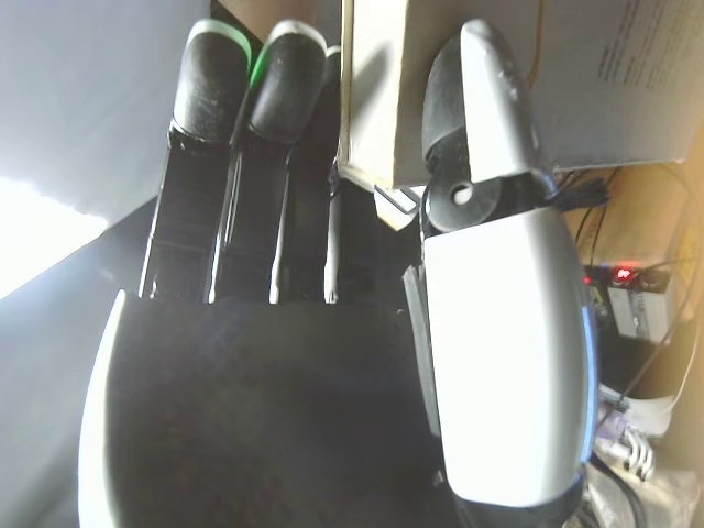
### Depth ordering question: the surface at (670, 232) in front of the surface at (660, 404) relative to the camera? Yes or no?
yes

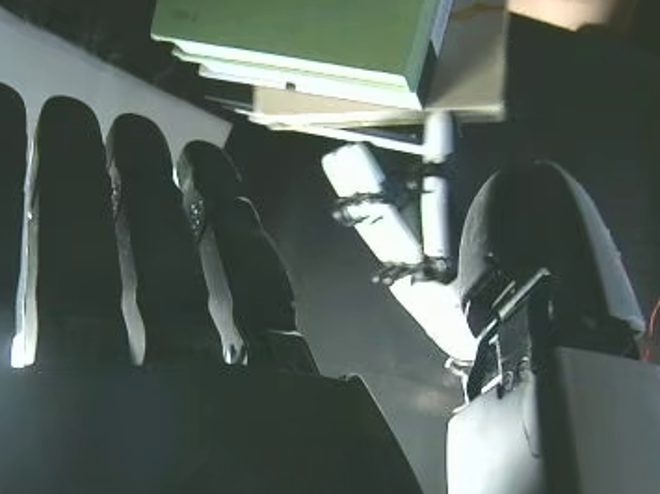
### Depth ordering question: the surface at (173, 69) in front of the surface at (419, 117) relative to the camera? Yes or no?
no

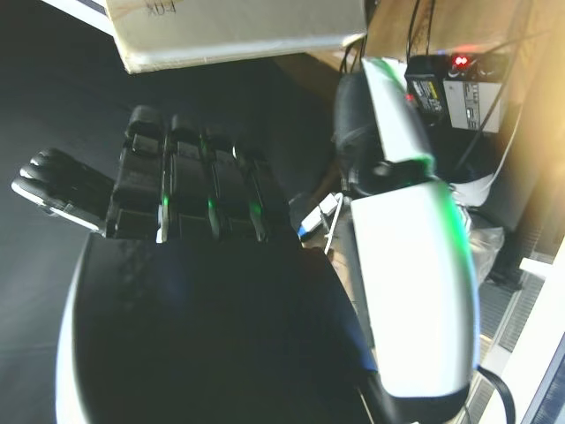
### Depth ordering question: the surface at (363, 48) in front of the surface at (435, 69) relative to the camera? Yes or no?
no

